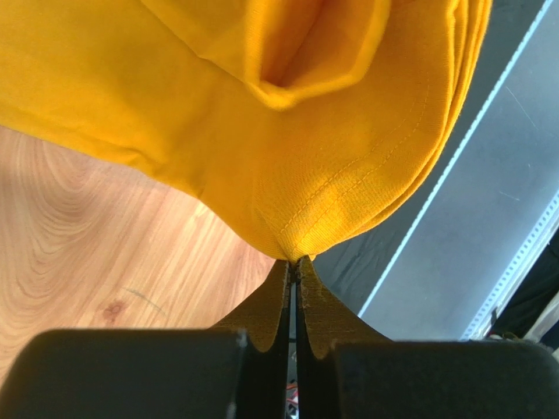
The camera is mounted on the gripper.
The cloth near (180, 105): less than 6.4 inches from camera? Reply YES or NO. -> NO
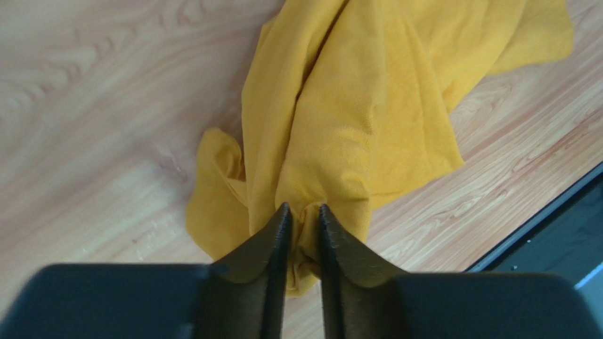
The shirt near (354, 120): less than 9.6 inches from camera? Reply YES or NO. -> YES
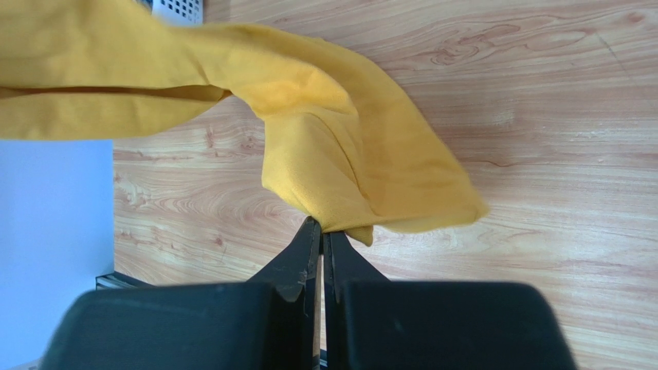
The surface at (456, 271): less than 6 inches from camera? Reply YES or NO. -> NO
